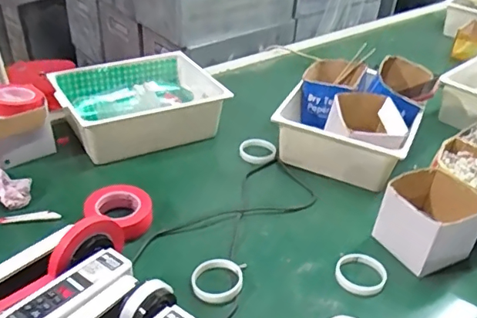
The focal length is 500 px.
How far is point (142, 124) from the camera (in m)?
1.15
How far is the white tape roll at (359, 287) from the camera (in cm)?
86.3
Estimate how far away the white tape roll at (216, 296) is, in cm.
83.4
